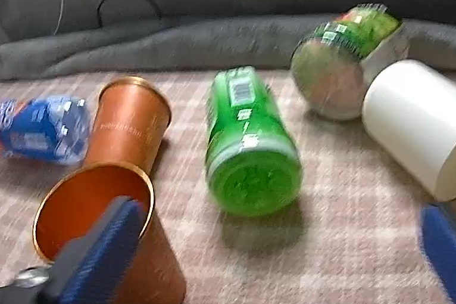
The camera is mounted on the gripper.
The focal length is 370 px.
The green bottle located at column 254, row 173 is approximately 5.4 cm in width.
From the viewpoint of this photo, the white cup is 22.3 cm away.
